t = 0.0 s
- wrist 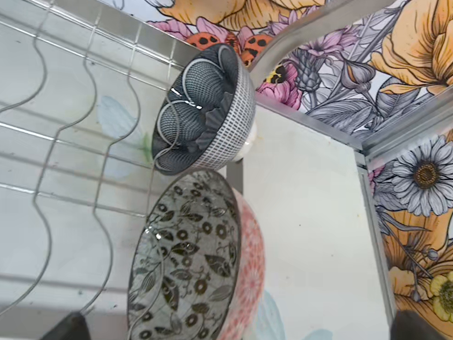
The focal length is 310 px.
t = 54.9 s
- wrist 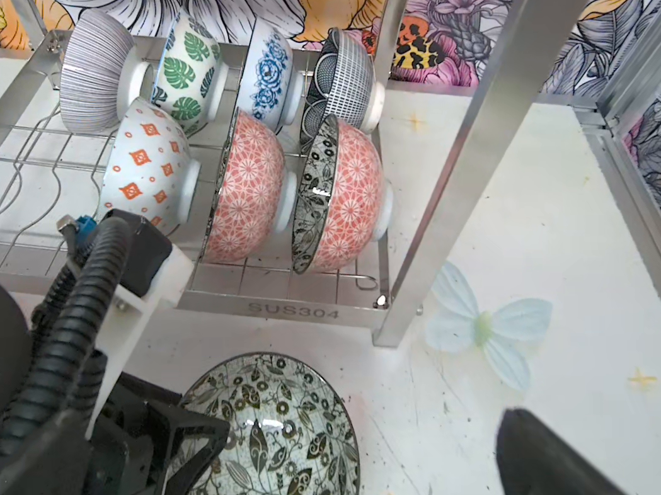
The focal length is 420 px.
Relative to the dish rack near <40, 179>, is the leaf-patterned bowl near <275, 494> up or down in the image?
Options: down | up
down

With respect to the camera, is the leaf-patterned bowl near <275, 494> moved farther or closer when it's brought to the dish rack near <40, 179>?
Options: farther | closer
farther

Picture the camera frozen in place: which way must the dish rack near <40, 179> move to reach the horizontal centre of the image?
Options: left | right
right

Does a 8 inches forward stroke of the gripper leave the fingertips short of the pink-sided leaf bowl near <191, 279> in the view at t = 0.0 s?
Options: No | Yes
No

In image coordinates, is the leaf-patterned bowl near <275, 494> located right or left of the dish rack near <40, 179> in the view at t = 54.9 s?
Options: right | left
right

